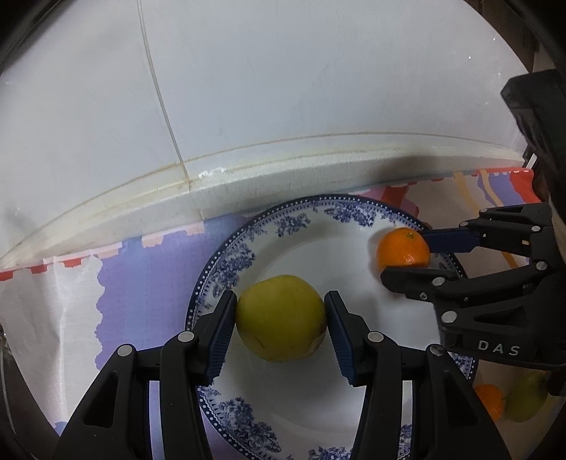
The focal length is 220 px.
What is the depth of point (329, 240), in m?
0.170
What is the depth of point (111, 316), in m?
0.138
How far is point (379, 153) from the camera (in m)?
0.178
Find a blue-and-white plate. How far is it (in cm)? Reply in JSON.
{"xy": [295, 409], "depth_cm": 10.1}
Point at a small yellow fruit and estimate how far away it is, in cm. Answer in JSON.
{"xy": [279, 315], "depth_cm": 9.5}
